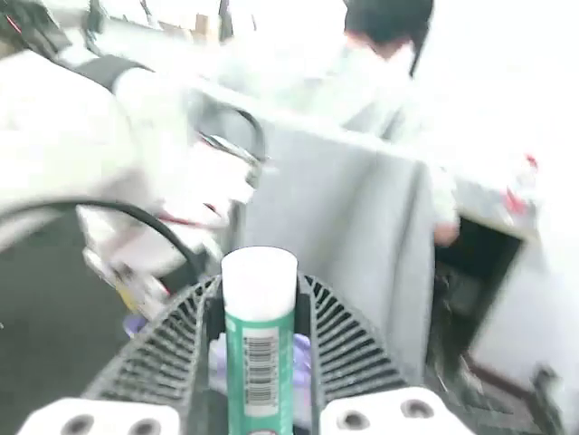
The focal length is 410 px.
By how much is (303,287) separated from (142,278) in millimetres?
107

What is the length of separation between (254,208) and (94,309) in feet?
0.966

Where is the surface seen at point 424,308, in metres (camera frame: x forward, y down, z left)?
(0.678, 0.158, -0.231)

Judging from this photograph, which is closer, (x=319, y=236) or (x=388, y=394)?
(x=388, y=394)

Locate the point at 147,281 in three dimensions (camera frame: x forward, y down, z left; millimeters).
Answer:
(200, 33, 67)

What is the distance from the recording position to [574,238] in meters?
1.529

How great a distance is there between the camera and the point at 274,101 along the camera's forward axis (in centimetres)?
76.6

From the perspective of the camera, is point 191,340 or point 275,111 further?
point 275,111

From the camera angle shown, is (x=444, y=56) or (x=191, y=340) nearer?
(x=191, y=340)

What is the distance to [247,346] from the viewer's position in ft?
0.386

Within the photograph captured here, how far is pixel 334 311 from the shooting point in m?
0.110

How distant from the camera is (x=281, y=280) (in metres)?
0.116

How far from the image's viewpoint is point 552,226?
5.212 ft

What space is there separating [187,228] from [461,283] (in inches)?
68.85

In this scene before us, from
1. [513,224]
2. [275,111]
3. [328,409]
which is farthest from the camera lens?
[513,224]

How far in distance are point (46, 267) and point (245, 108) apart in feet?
1.198

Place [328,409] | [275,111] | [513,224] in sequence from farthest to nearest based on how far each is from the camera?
[513,224] → [275,111] → [328,409]

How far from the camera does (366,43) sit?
80.5 cm

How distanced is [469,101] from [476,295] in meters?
0.892

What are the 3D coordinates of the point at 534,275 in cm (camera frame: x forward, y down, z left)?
(164.2, 24.9, -99.3)

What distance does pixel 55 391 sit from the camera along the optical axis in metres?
0.362

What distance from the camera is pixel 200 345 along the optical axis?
9.6cm

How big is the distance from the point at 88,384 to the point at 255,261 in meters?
0.336
